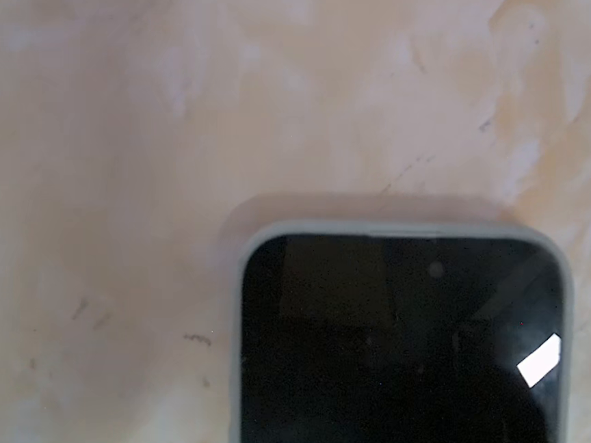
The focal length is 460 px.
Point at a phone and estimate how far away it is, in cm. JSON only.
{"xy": [400, 368], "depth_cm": 10.8}
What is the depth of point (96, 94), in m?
0.11
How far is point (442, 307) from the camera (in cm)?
10.6
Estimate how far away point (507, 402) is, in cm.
10.8
